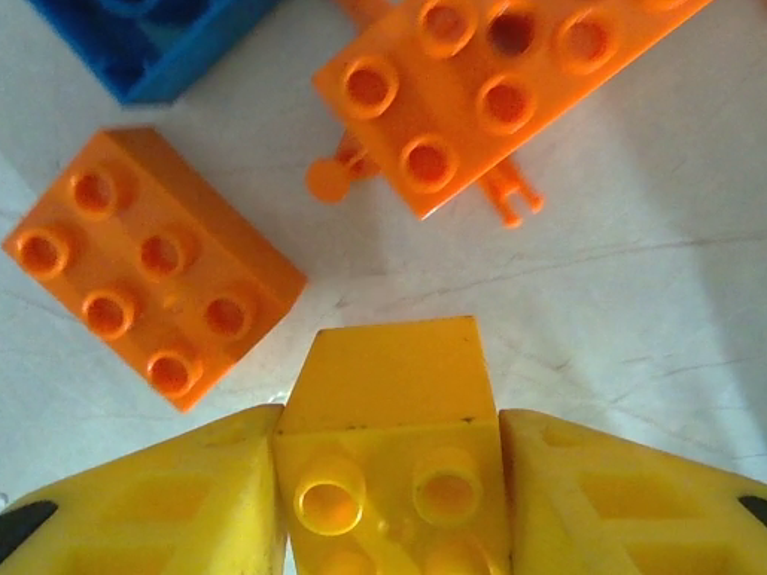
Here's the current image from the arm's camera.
Prompt: Checking: how far is the yellow brick at (389, 464) from my camera right now (cm)?
Response: 7.9

Prompt: will need to grip the orange brick at (131, 239), how wide is it
(Unit: cm)
Response: 4.6

Prompt: Q: distance between the orange brick at (131, 239) and the yellow brick at (389, 464) (cm)?
Response: 6.2

Prompt: Where along the depth axis is the orange brick at (131, 239), counting from the camera (cm)?
Response: 10.6

